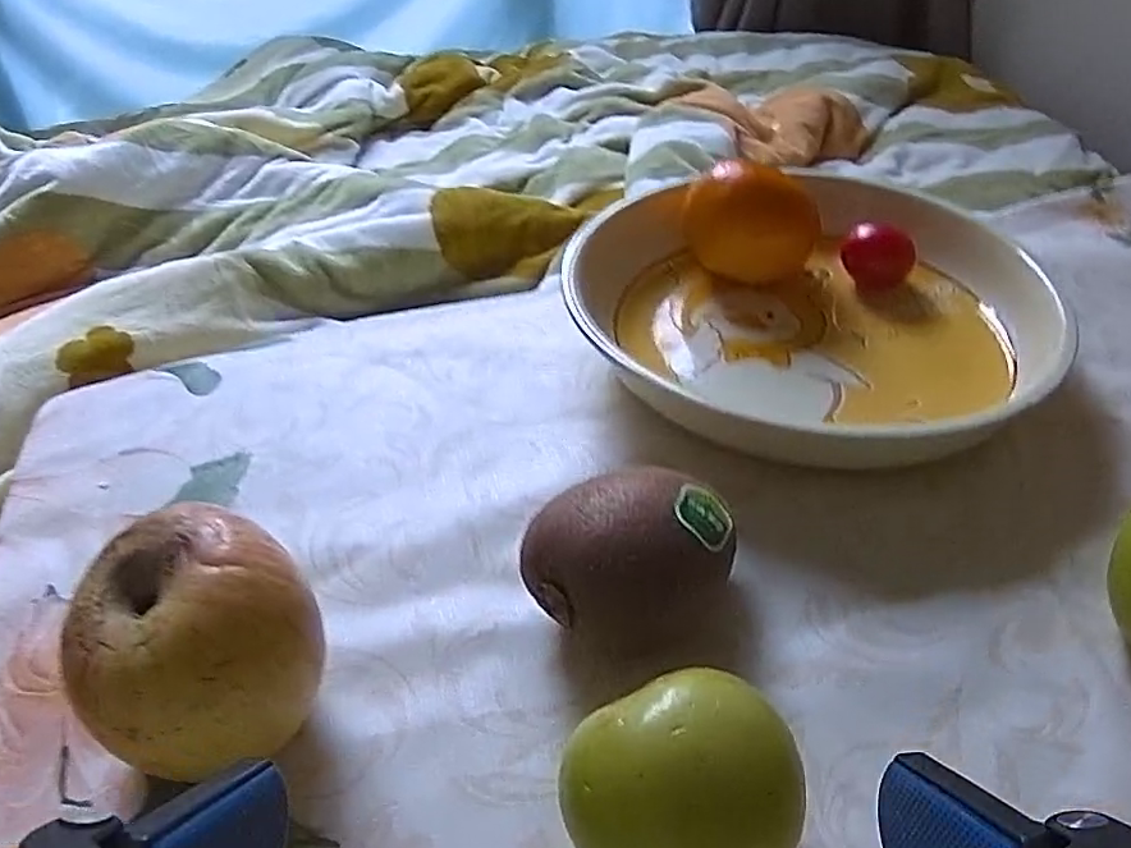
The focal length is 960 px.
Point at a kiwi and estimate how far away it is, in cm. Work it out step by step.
Pixel: (628, 553)
Edges: (531, 593), (730, 515)
Span in pixels = √((730 - 531)² + (593 - 515)²) = 214 px
True span ≈ 5.8 cm
Distance from the camera = focal length × true span / span in pixels = 960 × 5.8 / 214 = 26.0 cm
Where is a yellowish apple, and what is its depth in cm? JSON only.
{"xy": [195, 640], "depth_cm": 20.7}
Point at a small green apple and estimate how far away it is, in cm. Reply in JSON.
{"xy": [678, 778], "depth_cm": 19.1}
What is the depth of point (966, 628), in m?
0.266
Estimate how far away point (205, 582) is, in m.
0.212
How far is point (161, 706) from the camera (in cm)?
20.6
